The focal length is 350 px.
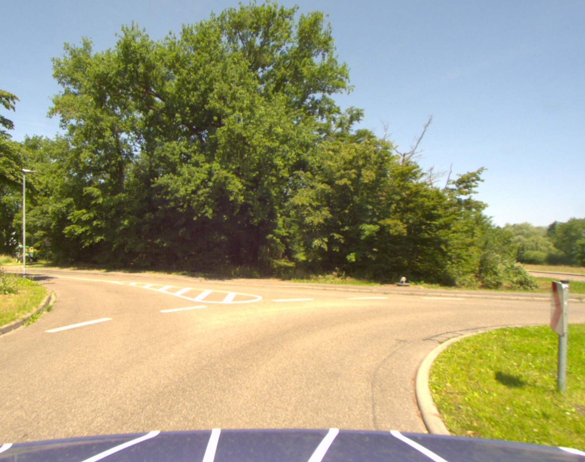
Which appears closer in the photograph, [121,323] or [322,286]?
[121,323]

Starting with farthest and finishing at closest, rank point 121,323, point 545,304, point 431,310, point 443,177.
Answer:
point 443,177 → point 545,304 → point 431,310 → point 121,323

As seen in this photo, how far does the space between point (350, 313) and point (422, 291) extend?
7846 millimetres

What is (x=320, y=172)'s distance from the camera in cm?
2419

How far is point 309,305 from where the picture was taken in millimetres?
11402

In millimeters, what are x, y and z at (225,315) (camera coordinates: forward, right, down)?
(9010, -1823, 2251)

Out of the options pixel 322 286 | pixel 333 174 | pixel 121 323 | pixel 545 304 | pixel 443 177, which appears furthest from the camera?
pixel 443 177

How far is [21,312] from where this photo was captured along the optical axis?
7449 mm

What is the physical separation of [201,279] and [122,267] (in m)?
9.65

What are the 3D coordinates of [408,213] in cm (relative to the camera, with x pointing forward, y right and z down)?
(1876, 539, -78)

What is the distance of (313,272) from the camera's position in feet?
71.5

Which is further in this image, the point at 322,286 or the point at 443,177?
the point at 443,177

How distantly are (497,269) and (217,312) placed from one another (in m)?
19.0

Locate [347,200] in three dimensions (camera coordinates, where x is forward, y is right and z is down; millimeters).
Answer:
(20555, 2791, -1639)

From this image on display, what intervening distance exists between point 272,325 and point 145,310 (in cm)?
408

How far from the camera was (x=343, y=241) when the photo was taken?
20150 millimetres

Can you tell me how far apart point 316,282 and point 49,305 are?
13.7 meters

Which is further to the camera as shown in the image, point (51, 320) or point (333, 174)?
point (333, 174)

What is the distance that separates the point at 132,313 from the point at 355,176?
13.4 meters

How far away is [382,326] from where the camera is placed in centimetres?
865

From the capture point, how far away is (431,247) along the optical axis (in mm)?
19428

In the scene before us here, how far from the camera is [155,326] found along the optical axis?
280 inches

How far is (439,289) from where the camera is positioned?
18.1 m
